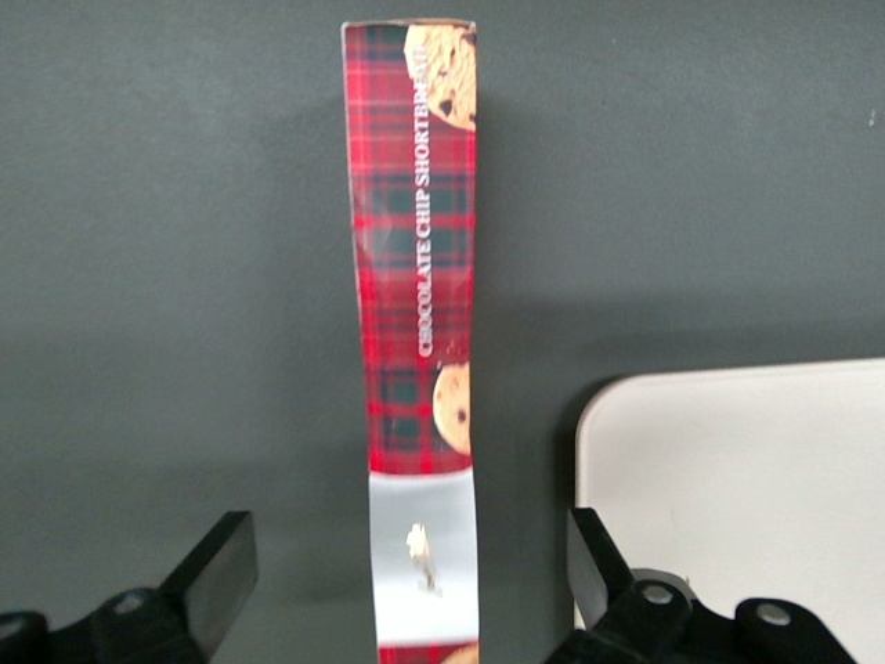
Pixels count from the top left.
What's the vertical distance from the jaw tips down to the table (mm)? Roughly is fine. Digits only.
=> 107
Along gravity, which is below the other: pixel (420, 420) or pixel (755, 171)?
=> pixel (755, 171)
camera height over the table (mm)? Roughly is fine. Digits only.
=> 255
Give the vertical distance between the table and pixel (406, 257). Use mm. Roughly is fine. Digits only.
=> 87
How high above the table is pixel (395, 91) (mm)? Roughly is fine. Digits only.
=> 86
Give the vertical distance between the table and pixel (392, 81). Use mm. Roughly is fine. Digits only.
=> 86
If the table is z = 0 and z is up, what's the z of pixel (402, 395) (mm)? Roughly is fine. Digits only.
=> 88
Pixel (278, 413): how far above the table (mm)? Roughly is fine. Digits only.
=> 0
